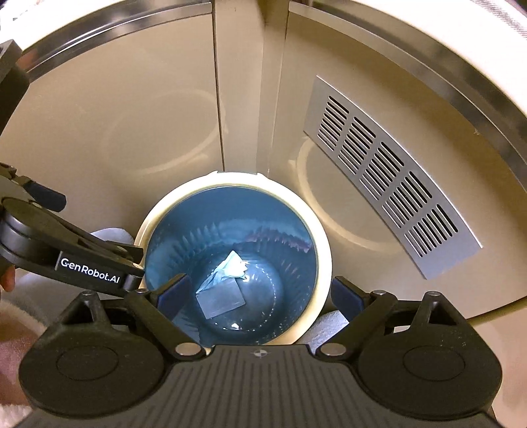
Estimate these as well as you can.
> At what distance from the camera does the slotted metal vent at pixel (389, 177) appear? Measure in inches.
approx. 7.8 in
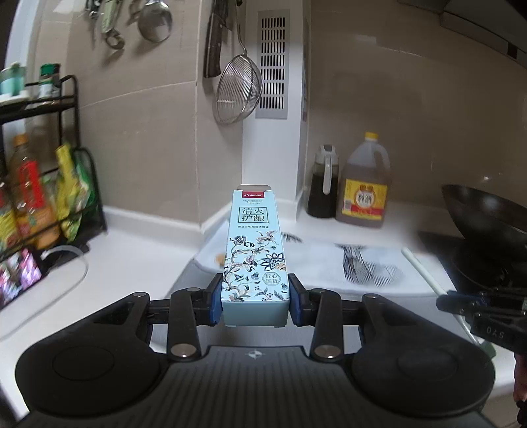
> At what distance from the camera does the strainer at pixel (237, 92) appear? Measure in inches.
approx. 17.9 in
